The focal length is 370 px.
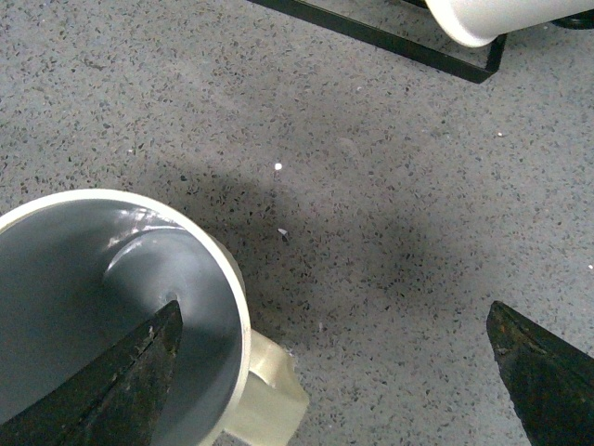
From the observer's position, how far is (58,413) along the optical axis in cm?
6.2

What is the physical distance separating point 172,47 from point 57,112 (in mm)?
70

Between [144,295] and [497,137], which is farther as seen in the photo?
[497,137]

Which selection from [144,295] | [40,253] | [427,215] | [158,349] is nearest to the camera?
[158,349]

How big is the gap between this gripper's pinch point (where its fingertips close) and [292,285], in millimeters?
101

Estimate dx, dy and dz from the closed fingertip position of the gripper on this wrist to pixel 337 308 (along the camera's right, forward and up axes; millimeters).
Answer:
(14, 102, -21)

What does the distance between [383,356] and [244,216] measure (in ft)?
0.356

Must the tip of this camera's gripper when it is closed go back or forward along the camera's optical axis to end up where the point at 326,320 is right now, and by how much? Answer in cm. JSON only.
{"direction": "forward", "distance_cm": 10.0}

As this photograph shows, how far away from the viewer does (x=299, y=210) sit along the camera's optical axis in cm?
20.4

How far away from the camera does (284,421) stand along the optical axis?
0.113 meters

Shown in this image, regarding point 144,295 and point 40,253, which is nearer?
point 40,253

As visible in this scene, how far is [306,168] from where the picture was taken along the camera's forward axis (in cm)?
20.7

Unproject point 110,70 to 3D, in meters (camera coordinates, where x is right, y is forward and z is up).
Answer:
(-0.100, 0.197, 0.085)

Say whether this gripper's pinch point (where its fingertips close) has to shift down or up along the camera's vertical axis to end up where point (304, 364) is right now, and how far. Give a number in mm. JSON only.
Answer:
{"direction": "down", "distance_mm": 51}

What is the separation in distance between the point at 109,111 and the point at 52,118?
0.029 metres

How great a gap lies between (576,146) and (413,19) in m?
0.131

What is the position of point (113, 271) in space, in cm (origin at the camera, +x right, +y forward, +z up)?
(-9.0, 18.0, -2.2)

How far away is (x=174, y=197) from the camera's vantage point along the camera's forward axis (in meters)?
0.196

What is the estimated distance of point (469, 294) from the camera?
0.214 m

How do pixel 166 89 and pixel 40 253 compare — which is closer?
pixel 40 253

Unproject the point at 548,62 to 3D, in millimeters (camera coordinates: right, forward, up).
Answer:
(162, 237, 107)

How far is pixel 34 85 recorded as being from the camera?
0.191 metres

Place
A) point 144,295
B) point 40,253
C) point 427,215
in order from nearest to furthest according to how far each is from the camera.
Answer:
point 40,253, point 144,295, point 427,215

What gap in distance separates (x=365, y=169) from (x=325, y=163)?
0.077ft

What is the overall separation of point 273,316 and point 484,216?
0.451 feet

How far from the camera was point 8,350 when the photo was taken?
11.1cm

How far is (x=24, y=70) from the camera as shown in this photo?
0.627 ft
